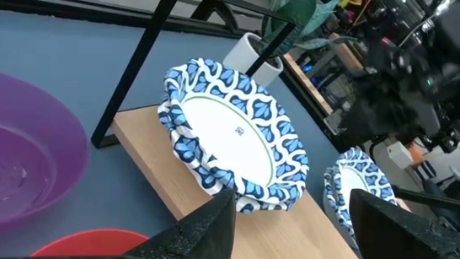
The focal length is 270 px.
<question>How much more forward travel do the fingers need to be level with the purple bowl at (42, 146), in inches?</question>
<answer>About 5.2 inches</answer>
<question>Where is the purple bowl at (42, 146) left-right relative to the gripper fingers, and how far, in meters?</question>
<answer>Left: 0.212 meters</answer>
